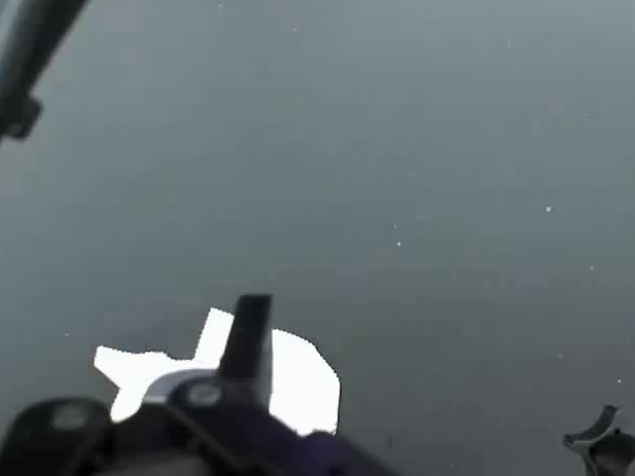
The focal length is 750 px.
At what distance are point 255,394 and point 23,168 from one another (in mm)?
424

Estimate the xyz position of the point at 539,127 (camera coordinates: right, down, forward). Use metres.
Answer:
(0.169, -0.084, 0.571)

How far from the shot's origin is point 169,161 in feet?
1.70

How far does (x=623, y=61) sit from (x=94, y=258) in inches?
16.59

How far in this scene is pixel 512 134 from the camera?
0.57 metres

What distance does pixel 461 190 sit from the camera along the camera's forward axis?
0.56 meters

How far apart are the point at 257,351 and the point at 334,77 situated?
0.43 metres

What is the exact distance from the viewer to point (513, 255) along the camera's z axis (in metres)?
0.57

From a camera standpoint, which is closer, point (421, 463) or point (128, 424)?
point (128, 424)

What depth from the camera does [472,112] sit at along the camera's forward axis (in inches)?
22.01

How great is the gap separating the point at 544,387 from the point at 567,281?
0.279ft

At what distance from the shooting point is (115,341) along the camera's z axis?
0.52 m

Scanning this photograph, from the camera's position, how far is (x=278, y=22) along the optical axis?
0.53 meters

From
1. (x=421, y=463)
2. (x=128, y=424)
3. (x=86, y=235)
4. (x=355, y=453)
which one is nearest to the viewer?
(x=355, y=453)

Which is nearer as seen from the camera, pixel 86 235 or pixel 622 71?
pixel 86 235

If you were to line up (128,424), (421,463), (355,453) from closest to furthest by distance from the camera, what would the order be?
1. (355,453)
2. (128,424)
3. (421,463)

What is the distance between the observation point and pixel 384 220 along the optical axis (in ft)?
1.81

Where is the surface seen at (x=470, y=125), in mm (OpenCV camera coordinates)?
(114, -84, 559)

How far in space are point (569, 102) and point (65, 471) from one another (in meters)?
0.54

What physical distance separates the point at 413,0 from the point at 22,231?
31.5 cm

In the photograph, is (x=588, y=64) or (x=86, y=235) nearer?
(x=86, y=235)

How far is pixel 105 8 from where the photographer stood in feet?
1.65

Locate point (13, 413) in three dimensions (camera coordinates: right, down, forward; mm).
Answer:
(-202, 117, 509)
